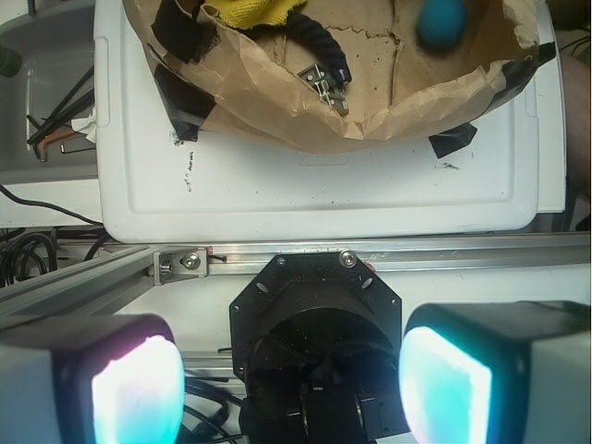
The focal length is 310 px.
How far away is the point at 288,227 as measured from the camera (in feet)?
0.951

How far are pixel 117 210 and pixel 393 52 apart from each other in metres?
0.297

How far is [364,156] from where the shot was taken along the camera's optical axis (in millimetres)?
293

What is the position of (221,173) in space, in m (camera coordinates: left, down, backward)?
(0.057, -0.051, -0.293)

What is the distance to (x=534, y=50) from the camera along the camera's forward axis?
171 mm

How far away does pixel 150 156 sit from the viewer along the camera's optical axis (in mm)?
294

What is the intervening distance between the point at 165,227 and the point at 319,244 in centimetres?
14.9

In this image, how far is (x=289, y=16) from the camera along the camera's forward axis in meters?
0.255

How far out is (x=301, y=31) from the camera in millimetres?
256

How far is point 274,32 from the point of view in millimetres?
267

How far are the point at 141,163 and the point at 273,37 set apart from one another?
0.561 ft

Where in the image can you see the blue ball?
(441,22)

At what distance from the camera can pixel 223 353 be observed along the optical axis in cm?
29.0

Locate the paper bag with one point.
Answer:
[278, 103]

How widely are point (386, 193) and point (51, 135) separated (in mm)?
352

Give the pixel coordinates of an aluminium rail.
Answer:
[388, 254]

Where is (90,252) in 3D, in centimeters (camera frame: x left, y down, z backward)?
(19.2, 2.7, -29.9)
